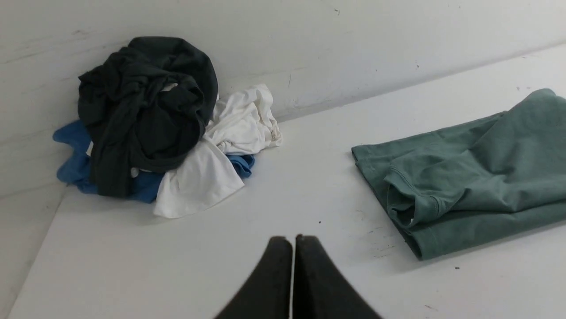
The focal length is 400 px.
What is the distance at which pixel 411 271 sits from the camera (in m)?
0.440

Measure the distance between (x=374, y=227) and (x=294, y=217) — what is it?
0.112m

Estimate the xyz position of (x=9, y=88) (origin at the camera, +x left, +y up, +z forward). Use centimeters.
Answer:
(48.0, 12.5, 70.8)

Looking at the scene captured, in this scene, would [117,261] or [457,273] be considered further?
[117,261]

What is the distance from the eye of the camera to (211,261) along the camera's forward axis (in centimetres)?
51.6

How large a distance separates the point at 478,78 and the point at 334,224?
0.493m

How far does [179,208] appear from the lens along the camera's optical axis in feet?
2.023

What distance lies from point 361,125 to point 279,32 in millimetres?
227

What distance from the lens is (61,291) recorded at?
1.715 feet

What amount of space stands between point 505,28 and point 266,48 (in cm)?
49.3

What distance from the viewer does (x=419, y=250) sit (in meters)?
0.451

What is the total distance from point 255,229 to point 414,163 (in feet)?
0.770

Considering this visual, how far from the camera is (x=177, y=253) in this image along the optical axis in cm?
54.2

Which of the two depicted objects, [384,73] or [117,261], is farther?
[384,73]

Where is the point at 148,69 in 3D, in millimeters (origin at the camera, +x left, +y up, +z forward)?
(218, 145, 652)

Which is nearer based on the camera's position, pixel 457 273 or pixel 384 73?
pixel 457 273

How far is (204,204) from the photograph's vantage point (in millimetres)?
617

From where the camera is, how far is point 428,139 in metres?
0.633

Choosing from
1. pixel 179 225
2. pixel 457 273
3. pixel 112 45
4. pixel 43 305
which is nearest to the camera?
pixel 457 273

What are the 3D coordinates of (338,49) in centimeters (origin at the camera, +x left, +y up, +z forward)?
(-10.8, 21.3, 77.6)

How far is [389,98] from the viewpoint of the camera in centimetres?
80.6

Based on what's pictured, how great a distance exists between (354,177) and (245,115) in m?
0.224

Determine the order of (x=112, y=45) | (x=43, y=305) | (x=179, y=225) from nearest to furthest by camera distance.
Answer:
(x=43, y=305)
(x=179, y=225)
(x=112, y=45)
